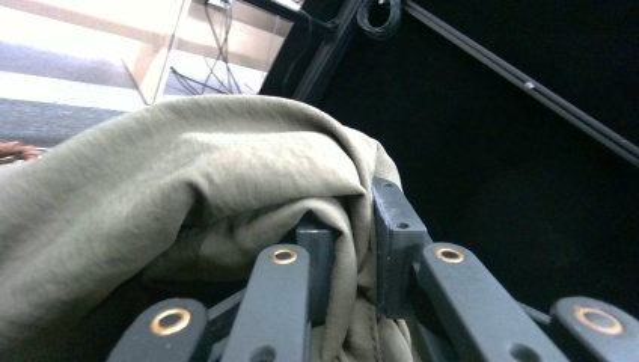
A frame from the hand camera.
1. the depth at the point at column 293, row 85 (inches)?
60.5 inches
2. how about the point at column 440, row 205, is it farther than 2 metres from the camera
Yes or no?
no
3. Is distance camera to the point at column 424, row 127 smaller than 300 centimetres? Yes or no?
yes
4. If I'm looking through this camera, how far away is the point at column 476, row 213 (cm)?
118.5 centimetres
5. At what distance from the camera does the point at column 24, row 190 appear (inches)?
3.5 inches
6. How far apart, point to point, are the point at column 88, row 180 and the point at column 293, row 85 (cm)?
151.5 centimetres
